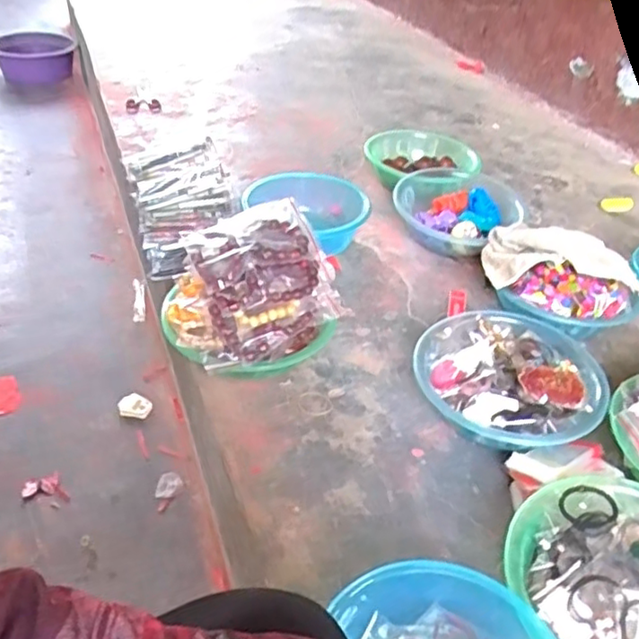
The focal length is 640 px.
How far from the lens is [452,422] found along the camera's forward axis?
81.6 centimetres

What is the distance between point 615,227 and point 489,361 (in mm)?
655

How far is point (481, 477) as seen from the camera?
77.5cm

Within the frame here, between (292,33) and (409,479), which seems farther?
(292,33)

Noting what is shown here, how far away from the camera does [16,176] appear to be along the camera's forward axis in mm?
1711

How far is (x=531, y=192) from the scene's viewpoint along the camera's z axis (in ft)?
4.54

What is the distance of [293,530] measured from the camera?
0.71 meters

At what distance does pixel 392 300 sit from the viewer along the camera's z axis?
102.7 cm

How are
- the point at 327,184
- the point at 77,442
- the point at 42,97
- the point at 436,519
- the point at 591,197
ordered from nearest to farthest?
the point at 436,519, the point at 77,442, the point at 327,184, the point at 591,197, the point at 42,97

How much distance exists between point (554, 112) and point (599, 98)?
0.458 ft

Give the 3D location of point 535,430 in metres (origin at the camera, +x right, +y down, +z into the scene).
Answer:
(0.253, 0.130, 0.754)

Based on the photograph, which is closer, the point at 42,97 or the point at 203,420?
the point at 203,420

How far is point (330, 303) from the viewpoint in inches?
33.46

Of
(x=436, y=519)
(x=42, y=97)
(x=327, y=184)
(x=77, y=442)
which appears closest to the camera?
(x=436, y=519)

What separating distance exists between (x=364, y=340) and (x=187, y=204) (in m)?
0.39

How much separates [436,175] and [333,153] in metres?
0.27

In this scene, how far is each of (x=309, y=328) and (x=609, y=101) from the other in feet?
3.86

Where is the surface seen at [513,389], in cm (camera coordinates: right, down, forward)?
(24.0, 8.6, 79.4)

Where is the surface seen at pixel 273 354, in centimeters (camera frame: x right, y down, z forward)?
(-5.8, 4.5, 80.8)

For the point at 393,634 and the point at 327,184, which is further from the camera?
the point at 327,184

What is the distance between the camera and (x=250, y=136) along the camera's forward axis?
148.3 centimetres

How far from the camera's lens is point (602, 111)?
1596 millimetres

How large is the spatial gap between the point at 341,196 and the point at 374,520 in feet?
2.15
